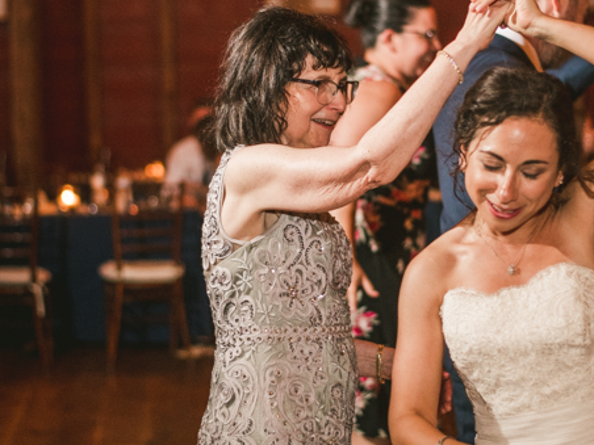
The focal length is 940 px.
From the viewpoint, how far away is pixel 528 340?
154 centimetres

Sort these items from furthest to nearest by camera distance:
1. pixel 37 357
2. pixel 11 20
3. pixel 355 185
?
pixel 11 20
pixel 37 357
pixel 355 185

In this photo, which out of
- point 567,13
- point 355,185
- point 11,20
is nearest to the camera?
point 355,185

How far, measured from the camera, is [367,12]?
2666 millimetres

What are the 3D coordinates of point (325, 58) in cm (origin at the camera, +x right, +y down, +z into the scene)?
(5, -28, 160)

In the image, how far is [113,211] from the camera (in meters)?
5.26

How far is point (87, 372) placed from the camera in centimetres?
519

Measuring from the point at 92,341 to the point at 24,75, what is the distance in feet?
11.6

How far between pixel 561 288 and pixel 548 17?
0.46 meters

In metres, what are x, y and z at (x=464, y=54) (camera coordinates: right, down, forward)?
(0.28, -0.28, 1.53)

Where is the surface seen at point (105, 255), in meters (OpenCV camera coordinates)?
(-1.14, 0.19, 5.64)

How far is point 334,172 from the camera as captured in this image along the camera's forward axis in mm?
1503

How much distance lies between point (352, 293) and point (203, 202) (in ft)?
11.0

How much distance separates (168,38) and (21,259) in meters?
3.37

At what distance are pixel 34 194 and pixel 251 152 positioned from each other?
3.83 m

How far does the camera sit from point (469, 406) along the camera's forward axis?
2.05 metres

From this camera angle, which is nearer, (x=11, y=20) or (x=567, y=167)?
(x=567, y=167)

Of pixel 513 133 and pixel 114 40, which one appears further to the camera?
pixel 114 40

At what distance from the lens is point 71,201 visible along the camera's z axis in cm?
573

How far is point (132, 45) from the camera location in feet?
28.6

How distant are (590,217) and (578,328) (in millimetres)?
240

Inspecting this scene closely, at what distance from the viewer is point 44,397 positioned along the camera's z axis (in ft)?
15.5
